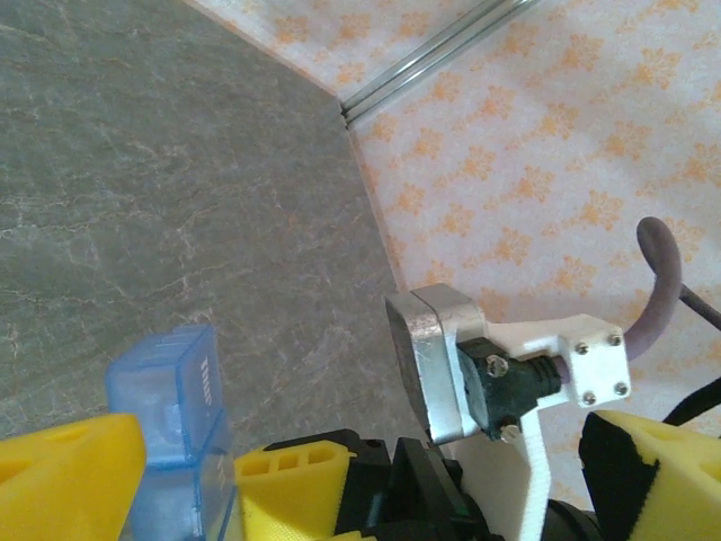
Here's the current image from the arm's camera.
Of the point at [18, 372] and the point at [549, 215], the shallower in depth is the point at [18, 372].
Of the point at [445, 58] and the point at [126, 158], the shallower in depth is the point at [126, 158].
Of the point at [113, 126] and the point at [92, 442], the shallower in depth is the point at [92, 442].
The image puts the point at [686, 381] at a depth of 52.6 cm.
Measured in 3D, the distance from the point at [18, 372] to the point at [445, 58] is 69.7 cm.
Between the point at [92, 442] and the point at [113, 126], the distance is 34.7 cm.
